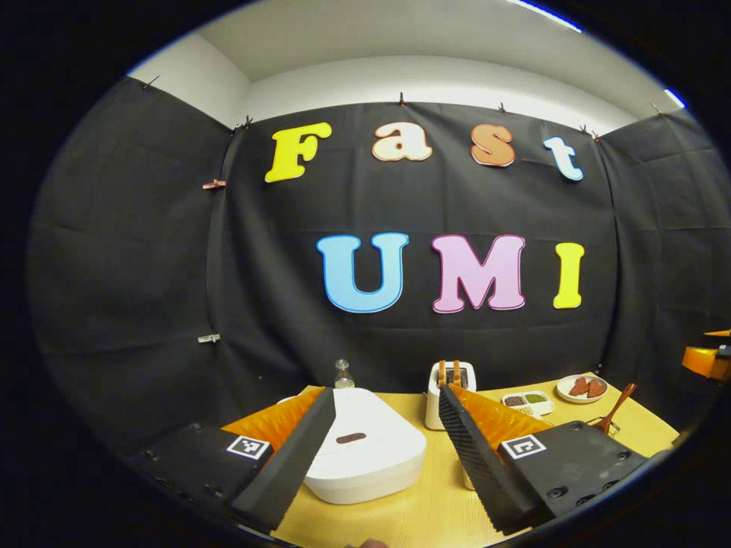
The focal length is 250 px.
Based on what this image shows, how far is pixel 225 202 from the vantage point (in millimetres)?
937

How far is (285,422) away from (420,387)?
84.9 cm

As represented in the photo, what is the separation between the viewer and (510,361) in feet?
2.438

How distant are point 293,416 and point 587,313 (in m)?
1.116

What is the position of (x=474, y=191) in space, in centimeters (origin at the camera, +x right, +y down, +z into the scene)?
(40.3, -35.8, 80.5)

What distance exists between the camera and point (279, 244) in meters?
0.922

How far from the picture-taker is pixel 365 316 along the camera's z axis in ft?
2.799

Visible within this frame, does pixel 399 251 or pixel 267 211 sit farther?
pixel 267 211

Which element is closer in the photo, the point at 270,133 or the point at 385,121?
the point at 385,121

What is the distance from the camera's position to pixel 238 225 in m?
0.923

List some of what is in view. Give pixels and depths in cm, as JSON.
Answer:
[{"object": "white rice cooker", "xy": [367, 449], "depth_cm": 28.2}]

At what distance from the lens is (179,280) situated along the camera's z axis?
2.413 feet

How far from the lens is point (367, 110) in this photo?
2.990ft

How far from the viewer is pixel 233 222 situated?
936 mm

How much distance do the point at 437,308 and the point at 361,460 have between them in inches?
24.93

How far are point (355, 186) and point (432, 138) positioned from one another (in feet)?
1.348

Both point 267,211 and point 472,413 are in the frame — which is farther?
point 267,211

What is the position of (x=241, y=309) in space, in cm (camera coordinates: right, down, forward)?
(-51.7, 16.2, 90.4)
